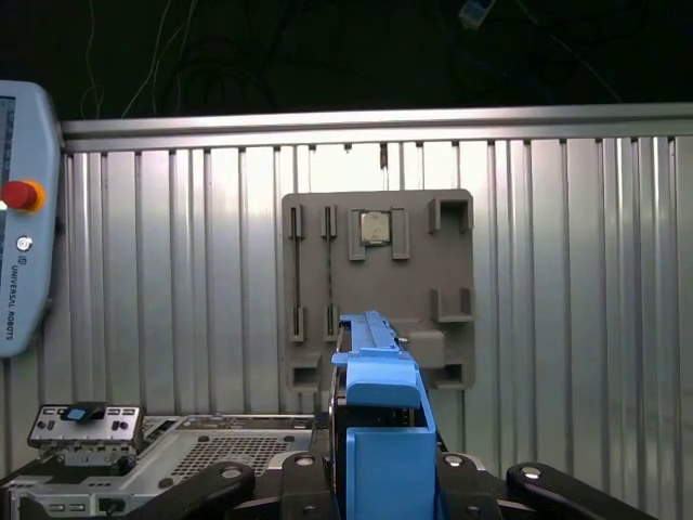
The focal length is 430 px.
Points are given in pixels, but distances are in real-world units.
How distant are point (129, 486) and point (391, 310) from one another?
286mm

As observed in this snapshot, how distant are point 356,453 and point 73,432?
350 millimetres

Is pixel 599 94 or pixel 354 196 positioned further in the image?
pixel 599 94

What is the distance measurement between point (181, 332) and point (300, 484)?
426mm

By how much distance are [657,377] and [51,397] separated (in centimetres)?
68.7

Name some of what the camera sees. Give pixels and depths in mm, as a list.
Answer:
- teach pendant (22, 217): 451 mm
- grey fixture plate (379, 287): 469 mm
- disk (379, 423): 107 mm

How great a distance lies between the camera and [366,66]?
1.31 metres

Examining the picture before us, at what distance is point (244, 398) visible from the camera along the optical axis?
484mm

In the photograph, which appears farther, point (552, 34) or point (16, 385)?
point (552, 34)

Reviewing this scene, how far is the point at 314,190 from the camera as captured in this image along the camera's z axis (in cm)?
48.1

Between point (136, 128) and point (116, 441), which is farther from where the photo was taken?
point (136, 128)

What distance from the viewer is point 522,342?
1.558ft

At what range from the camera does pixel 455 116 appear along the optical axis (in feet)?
1.56

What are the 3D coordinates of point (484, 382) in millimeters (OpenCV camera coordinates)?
(154, 131, 476)

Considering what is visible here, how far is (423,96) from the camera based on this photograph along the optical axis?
131.4cm

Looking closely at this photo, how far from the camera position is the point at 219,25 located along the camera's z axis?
1.32 metres

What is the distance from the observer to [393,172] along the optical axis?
1.571 ft

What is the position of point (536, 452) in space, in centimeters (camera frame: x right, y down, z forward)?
(21.3, 20.9, 47.4)
